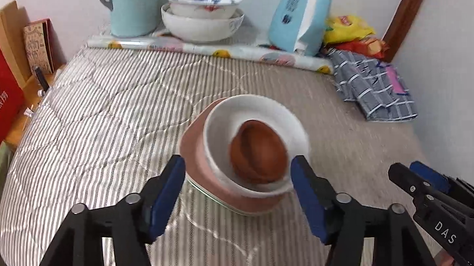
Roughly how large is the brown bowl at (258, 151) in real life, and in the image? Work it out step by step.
True size ≈ 7.3 cm
Opposite edges: (255, 120), (262, 185)
Apparent size = √((262 - 255)² + (185 - 120)²) = 65 px
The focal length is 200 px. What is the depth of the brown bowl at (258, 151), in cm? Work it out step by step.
Distance = focal length × true size / apparent size = 200 × 7.3 / 65 = 22.5 cm
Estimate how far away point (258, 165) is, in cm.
21.4
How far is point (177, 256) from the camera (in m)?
0.17
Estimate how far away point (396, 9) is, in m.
0.51
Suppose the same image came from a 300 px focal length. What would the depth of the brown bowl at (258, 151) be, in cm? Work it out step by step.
Distance = focal length × true size / apparent size = 300 × 7.3 / 65 = 33.7 cm
